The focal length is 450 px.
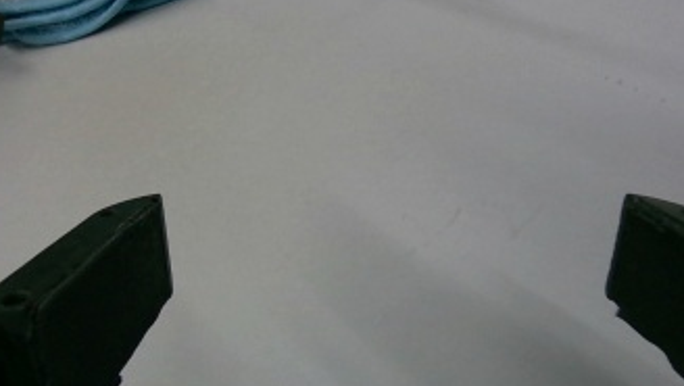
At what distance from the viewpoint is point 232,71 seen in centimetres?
21.8

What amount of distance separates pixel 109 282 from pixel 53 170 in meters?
0.170

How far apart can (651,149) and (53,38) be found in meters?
0.311

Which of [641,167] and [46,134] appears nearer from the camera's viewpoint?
[641,167]

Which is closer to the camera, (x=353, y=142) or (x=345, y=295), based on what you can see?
(x=345, y=295)

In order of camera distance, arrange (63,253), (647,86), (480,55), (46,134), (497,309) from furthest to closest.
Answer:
(46,134) → (480,55) → (647,86) → (497,309) → (63,253)

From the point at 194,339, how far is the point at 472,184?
0.103 metres

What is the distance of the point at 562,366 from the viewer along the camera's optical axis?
0.117m

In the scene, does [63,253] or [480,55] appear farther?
[480,55]

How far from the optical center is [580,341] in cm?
12.0

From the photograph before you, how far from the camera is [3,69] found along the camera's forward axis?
26.8 cm

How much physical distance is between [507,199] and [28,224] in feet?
0.625

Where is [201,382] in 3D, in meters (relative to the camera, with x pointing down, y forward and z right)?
(0.056, 0.136, -0.042)

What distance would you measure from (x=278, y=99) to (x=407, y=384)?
129 mm

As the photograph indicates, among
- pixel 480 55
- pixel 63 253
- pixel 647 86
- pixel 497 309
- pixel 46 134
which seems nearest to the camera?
pixel 63 253

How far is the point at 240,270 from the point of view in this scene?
155 millimetres

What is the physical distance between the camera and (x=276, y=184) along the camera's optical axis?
17.3 cm

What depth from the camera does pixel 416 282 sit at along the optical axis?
139 mm

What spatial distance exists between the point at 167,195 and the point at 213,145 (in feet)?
0.092

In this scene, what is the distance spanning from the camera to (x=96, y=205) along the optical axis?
0.611 feet

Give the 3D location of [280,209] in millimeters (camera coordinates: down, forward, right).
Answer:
(6, 165, -22)

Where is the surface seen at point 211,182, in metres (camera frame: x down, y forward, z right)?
(-0.004, 0.180, -0.052)

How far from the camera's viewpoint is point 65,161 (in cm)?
20.8
